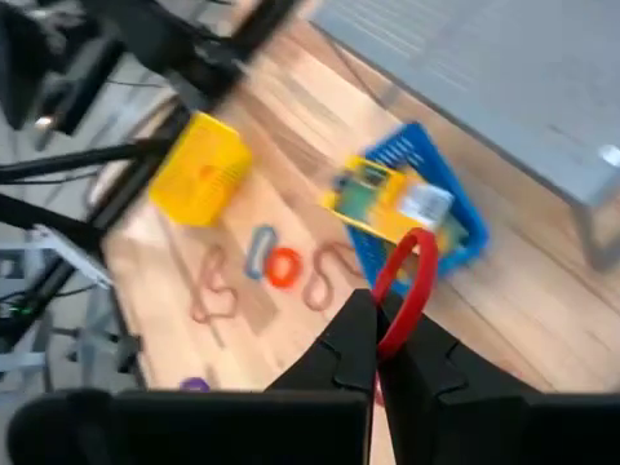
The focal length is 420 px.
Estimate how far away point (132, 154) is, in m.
0.70
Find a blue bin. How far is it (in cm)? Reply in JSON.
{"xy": [407, 146], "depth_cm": 44.1}
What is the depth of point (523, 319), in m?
0.36
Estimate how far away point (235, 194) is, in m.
0.62
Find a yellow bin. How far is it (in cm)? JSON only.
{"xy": [198, 160], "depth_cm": 64.7}
